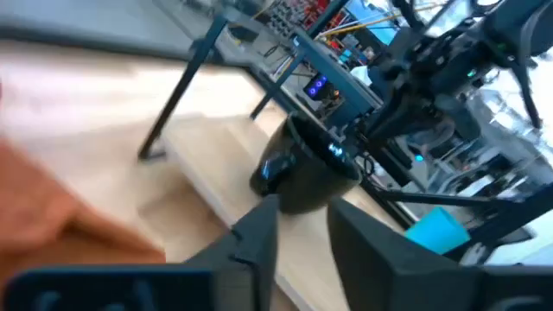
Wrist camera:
> Would lifting the orange cloth located at [54, 232] straight up in the picture leave it on the right side of the image?
No.
> Pulling the orange cloth located at [54, 232] toward the side edge of the photo it's farthest from: right or left?
Right.
